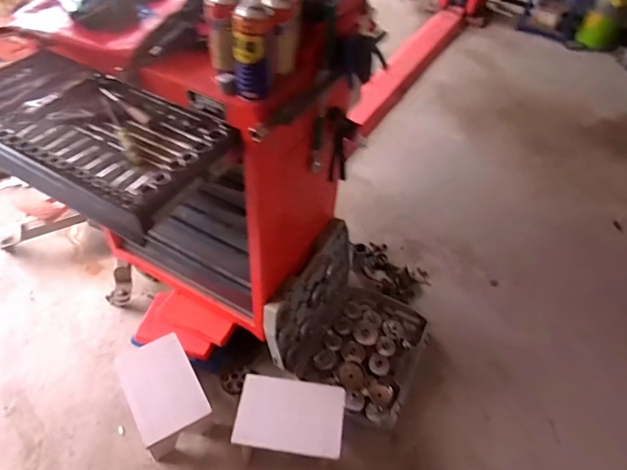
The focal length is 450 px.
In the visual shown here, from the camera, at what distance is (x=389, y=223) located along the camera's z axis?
2.29 meters

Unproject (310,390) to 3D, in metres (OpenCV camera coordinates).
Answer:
(-0.010, 0.465, 1.342)

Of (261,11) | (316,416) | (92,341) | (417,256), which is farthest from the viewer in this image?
(417,256)

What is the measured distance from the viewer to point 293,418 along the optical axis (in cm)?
132.3

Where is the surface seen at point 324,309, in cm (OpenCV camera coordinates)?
(4.2, 28.0, 169.5)

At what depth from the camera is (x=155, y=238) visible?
4.797 ft

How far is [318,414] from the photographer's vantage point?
4.335 feet

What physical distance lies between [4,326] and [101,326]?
0.36 meters

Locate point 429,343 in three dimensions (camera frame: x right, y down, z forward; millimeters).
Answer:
(447, 417, 1720)

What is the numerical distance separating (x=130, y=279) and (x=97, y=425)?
0.52m

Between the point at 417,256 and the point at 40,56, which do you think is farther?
the point at 417,256

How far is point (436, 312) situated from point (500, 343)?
0.43m

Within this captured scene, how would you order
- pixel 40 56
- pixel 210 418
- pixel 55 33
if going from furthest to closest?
pixel 210 418, pixel 40 56, pixel 55 33

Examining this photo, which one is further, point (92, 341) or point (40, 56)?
point (92, 341)

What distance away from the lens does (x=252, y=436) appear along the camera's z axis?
1.30 m

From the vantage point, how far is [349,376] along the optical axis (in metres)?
1.59

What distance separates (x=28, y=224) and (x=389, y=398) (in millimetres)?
1566

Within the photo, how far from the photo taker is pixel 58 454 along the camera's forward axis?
139.8 centimetres

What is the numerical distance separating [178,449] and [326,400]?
524mm

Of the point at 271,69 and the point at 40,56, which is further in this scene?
the point at 40,56

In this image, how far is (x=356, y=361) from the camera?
162.3cm

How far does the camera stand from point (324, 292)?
167.7 cm

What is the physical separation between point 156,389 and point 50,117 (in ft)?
2.70
